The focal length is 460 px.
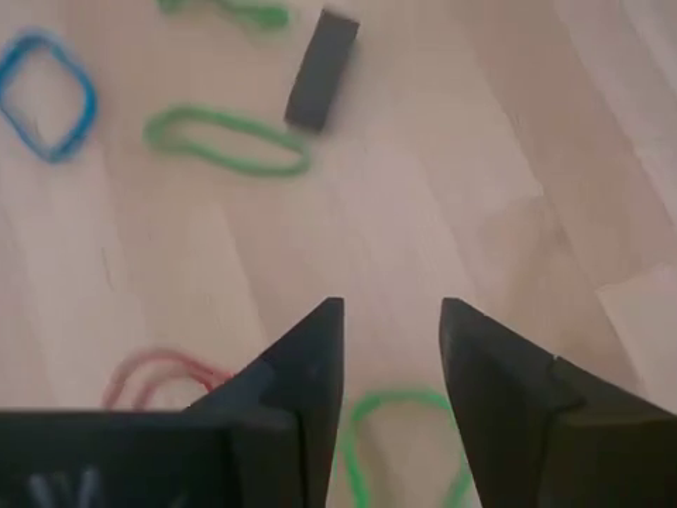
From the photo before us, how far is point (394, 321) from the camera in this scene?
19.8cm

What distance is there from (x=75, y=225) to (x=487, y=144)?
7.69 inches

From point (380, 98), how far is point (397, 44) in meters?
0.031

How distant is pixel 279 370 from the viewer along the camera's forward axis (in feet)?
0.232

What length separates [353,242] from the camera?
206 millimetres

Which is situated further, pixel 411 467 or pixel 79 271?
pixel 79 271

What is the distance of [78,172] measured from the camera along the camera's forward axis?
0.219 m

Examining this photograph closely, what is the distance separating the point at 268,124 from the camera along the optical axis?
22.1 cm

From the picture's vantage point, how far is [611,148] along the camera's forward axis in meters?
0.212

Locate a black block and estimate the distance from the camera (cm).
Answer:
(320, 69), 21.2 cm

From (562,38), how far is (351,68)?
0.349 ft

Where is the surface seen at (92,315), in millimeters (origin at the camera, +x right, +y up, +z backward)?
(-108, -27, -204)

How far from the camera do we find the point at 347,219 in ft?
0.685

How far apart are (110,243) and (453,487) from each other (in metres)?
0.181

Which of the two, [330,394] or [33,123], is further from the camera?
[33,123]

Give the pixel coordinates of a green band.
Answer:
[398, 440]

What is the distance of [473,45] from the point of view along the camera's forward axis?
8.93 inches

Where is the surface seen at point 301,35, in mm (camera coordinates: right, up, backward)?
(-19, 110, -232)

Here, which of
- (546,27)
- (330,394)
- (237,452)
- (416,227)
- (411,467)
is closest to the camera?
(237,452)
